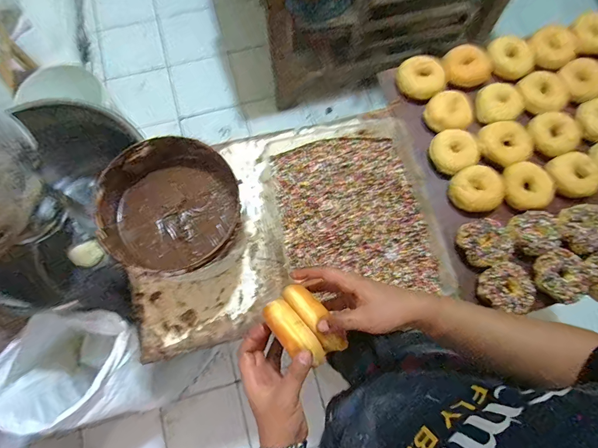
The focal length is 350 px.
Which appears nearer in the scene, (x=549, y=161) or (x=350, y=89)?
(x=549, y=161)

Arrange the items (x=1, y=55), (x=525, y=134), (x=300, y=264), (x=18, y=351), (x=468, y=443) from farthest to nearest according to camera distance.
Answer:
(x=1, y=55) > (x=18, y=351) > (x=525, y=134) > (x=300, y=264) > (x=468, y=443)

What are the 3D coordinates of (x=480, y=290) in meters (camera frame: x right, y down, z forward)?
(0.335, 0.123, 0.622)

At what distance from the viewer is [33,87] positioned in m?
1.351

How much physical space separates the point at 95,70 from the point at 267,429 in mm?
2096

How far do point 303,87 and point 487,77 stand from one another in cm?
102.1

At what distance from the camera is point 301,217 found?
2.216 feet

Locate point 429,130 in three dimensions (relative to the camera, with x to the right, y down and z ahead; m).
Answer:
(0.282, -0.200, 0.752)

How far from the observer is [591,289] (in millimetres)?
624

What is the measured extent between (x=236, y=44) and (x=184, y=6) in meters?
0.464

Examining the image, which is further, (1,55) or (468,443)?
(1,55)

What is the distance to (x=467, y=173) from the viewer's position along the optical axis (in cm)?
68.3

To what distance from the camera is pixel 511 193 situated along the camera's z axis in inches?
26.93

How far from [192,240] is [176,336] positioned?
20.2 cm

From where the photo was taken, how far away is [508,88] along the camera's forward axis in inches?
28.96

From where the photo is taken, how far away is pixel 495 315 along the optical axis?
1.343 feet

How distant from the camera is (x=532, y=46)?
82.5cm

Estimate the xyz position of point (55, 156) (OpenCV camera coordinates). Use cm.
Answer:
(-74.8, -20.3, 111.4)

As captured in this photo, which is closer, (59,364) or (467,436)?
(467,436)

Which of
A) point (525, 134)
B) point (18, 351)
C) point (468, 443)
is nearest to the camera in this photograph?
point (468, 443)

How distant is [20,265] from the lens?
0.957 m

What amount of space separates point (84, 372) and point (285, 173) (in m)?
0.901

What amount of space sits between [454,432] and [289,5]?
155.8cm
